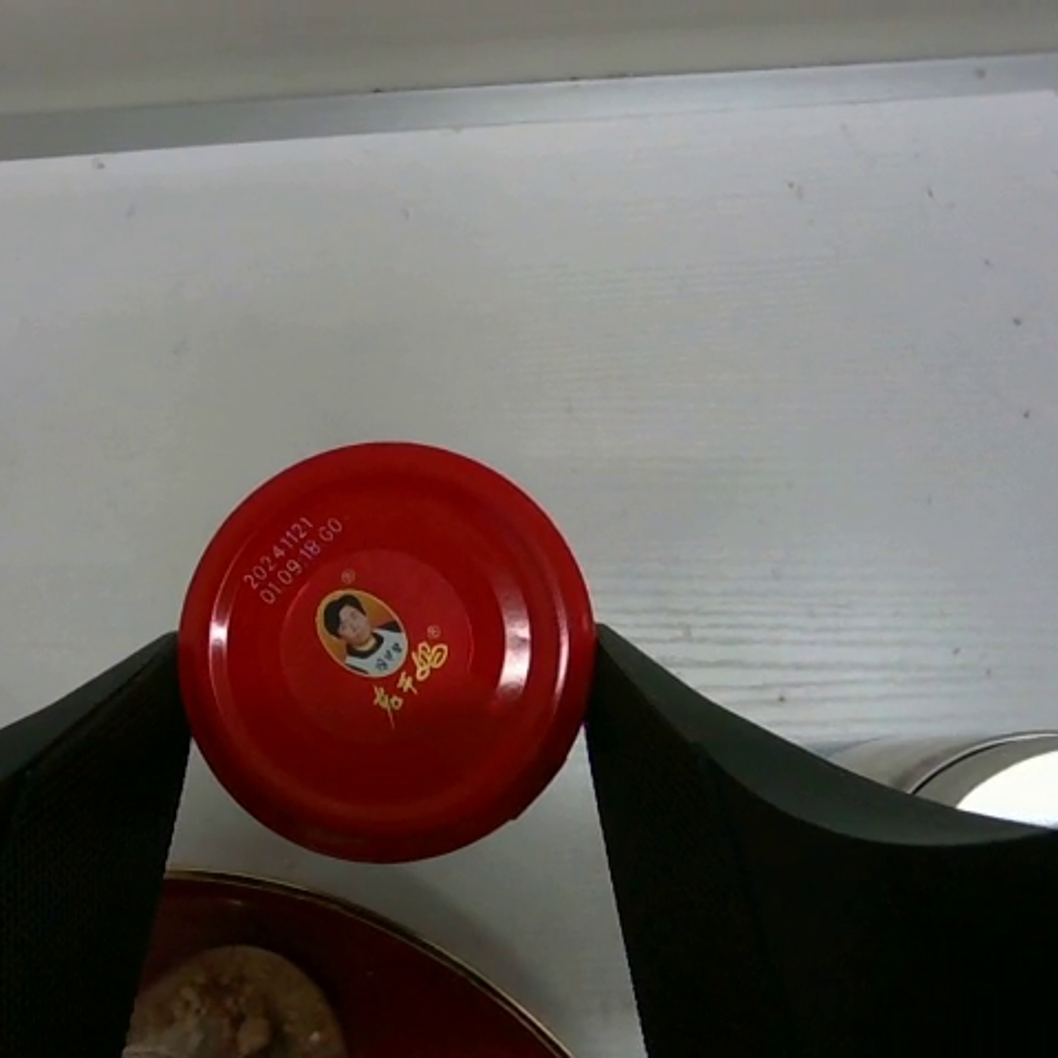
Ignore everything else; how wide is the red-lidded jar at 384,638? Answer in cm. That'd be about 6.3cm.
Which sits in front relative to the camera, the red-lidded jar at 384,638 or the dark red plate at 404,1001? That's the red-lidded jar.
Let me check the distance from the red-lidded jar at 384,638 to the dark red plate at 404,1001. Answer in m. Roughly 0.151m.
